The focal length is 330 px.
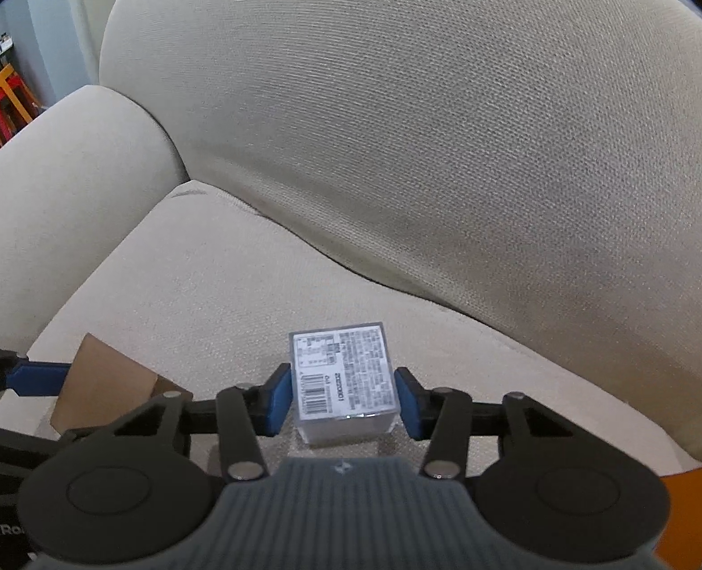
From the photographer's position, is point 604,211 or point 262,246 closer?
point 604,211

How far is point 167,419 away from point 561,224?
18.4 cm

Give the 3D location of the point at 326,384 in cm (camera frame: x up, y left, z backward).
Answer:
(-3.6, 0.9, -11.8)

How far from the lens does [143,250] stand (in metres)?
0.228

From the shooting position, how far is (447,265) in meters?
0.198

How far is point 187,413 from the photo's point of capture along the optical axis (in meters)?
0.079

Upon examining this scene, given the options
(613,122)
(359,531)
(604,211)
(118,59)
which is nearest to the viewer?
(359,531)

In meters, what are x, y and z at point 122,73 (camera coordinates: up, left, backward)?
(0.255, 0.273, -0.269)

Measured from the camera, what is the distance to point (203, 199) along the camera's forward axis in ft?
0.860

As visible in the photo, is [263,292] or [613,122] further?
[263,292]

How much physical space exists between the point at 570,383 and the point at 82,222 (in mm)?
415

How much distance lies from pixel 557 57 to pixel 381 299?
0.565 ft

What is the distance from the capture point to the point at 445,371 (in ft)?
0.577

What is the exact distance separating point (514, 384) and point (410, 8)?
217 millimetres

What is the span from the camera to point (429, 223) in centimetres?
18.9

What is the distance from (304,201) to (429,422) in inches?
7.18

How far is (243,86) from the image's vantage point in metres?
0.205

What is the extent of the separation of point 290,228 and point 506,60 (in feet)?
0.611

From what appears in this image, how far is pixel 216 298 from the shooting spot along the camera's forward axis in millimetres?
201

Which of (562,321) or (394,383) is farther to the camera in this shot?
(562,321)

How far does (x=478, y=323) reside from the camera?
0.662 feet

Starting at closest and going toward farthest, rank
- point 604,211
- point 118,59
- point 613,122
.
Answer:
point 613,122 → point 604,211 → point 118,59

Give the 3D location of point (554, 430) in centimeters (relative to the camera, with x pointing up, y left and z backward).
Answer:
(-3.6, -5.0, -6.6)
